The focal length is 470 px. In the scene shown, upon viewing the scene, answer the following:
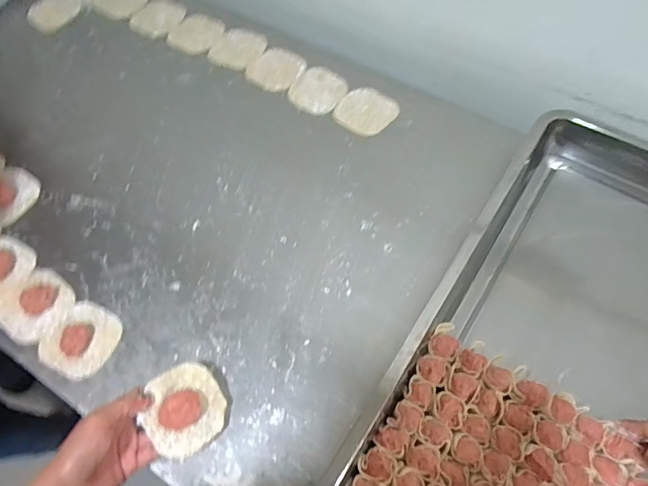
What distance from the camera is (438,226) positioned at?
588 mm

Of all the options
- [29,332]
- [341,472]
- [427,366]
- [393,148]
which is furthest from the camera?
[393,148]

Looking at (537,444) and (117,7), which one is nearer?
(537,444)

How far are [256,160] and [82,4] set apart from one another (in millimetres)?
459

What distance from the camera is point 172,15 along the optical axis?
0.785m

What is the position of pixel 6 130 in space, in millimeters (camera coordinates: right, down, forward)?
(-445, -158, 666)

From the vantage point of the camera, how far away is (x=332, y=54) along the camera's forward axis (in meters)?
0.754

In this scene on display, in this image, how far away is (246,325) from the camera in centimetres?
54.6

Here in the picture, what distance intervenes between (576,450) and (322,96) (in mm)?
543

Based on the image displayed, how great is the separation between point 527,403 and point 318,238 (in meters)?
0.293

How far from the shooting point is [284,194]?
2.040 ft

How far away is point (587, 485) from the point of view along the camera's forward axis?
432 millimetres

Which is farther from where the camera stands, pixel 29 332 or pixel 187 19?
pixel 187 19

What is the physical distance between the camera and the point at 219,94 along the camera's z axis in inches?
27.89

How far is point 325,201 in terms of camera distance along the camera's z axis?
621mm

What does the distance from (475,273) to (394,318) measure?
4.40 inches

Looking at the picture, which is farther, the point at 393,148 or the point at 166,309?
the point at 393,148

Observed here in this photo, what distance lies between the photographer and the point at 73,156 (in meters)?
0.645

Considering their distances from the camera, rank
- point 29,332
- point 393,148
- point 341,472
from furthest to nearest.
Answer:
point 393,148 → point 29,332 → point 341,472

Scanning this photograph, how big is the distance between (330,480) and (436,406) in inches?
4.93

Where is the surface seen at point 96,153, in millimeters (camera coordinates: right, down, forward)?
(-313, -123, 655)

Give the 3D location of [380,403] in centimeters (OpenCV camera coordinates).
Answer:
(5.5, 15.4, 45.7)

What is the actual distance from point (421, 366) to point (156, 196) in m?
0.398
